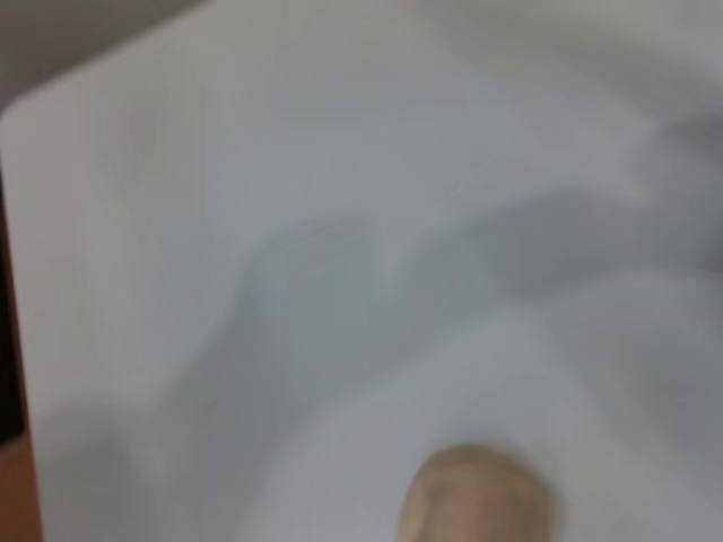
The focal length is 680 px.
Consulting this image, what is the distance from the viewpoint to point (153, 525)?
322mm

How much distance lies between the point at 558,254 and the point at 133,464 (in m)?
0.239

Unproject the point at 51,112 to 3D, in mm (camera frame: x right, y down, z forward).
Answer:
(-258, -131, 562)

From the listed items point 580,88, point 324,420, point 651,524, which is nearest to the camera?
point 651,524

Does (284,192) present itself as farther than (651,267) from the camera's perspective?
Yes

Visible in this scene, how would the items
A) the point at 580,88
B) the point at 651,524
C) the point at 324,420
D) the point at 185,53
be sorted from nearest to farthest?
the point at 651,524, the point at 324,420, the point at 580,88, the point at 185,53

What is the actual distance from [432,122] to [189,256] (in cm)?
17.4

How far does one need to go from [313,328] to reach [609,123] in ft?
0.673

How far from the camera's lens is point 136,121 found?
0.524m

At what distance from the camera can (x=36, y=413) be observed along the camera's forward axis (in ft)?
1.250

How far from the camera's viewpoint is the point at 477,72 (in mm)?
452

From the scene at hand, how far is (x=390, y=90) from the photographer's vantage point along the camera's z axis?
46.6 cm

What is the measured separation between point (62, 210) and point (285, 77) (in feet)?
0.607

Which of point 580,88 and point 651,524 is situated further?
point 580,88

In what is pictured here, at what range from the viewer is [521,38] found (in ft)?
1.506

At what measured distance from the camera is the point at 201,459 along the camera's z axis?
33.6 centimetres

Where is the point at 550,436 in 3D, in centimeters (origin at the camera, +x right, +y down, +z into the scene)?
(7.9, 7.1, 29.8)

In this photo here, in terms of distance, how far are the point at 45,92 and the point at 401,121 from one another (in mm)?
329

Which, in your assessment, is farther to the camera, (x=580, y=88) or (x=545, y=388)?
(x=580, y=88)

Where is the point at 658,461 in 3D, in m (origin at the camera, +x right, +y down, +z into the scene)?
(0.117, 0.077, 0.281)

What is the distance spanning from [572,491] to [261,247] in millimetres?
222

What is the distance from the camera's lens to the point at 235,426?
34.2 cm

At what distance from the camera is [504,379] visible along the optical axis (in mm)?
319
